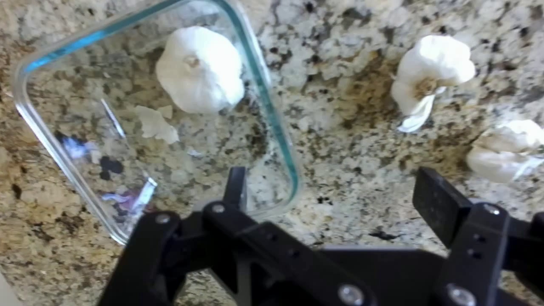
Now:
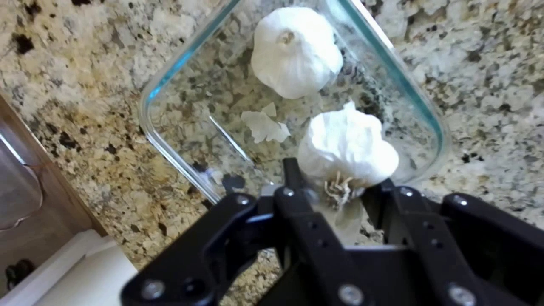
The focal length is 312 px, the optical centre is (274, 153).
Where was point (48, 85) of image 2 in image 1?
out of view
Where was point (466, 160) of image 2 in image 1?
[320, 201]
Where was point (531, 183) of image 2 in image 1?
[359, 230]
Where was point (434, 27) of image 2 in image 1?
[325, 90]
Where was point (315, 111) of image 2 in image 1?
[210, 126]
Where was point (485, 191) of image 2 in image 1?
[326, 228]
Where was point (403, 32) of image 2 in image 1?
[301, 86]
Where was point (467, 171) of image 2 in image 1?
[318, 210]
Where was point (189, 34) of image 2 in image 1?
[101, 9]
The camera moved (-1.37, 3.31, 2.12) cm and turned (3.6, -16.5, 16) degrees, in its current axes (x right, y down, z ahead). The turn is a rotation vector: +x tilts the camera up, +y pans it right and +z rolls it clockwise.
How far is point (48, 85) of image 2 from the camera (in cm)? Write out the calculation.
Same point in image 1: out of view, so can't triangulate
Depth by eye ≈ 30.0 cm
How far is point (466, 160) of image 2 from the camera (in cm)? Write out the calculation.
Same point in image 1: (320, 201)
Lens distortion: small
Without the rotation = (320, 201) rotated by (-3.6, 16.5, -16) degrees = (435, 197)
Disparity in y = 197 − 160 = 37 px
Pixels from centre = 197 − 153 = 44 px
Depth = (focal length × move down − pixels from centre × move ahead) / disparity = (312 × 3.31 − 44 × 2.12) / 37 = (1032.72 − 93.28) / 37 = 939.44 / 37 = 25.4 cm
